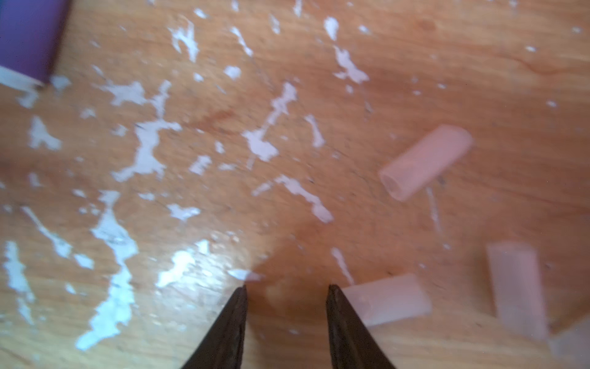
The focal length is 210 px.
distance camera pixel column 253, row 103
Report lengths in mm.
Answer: About 98 mm.
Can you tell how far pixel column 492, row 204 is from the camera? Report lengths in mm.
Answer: About 101 mm.
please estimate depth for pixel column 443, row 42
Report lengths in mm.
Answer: About 100 mm.
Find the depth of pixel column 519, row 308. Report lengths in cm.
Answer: About 9.3 cm.
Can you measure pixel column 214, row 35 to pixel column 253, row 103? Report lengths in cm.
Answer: About 3.5 cm.
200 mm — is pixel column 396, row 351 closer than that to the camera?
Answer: Yes.
